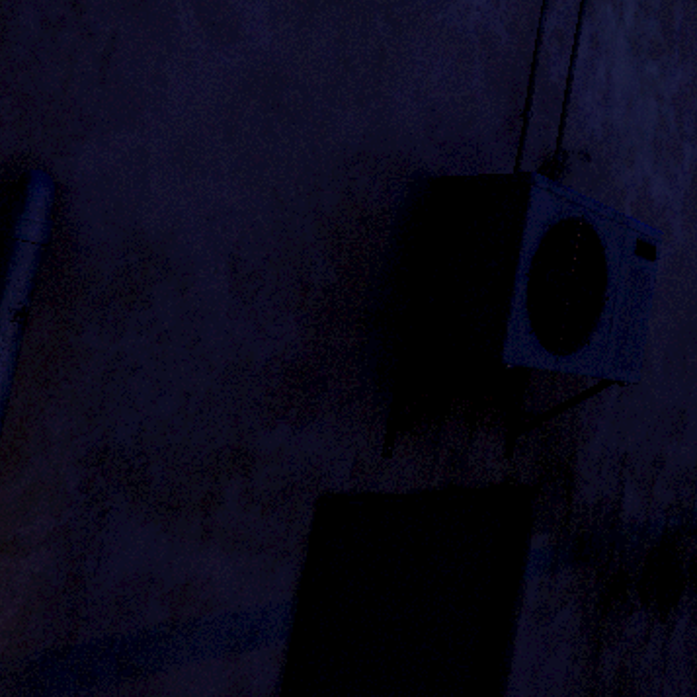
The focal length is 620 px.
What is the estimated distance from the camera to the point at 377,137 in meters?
1.86

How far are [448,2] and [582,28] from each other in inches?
31.4

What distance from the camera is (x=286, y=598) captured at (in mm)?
1962

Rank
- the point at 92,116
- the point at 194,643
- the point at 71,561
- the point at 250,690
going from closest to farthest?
1. the point at 92,116
2. the point at 71,561
3. the point at 194,643
4. the point at 250,690

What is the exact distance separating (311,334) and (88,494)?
710 millimetres

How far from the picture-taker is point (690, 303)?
335 centimetres

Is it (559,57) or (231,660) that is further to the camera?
(559,57)

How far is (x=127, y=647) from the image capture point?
1.67 meters

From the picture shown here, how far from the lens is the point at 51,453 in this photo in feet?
4.75

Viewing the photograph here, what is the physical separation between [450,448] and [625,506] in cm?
137

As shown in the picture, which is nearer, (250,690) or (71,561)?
(71,561)

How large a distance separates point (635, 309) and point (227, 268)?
4.55 feet

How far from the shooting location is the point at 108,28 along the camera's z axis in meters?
1.32

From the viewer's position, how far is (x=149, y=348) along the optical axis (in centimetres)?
154

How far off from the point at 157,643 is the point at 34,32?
1.51 meters

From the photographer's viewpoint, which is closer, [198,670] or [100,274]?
[100,274]

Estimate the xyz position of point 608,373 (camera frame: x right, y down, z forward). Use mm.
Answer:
(838, 67, 2094)

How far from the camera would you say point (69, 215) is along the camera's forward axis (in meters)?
1.36

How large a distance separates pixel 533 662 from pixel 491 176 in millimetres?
2126

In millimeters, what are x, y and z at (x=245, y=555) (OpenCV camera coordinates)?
(-294, 560, 1840)

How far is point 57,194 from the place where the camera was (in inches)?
52.5

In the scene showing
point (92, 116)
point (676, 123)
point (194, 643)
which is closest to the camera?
point (92, 116)

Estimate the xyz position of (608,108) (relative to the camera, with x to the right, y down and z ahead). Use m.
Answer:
(1.12, -1.05, 2.61)
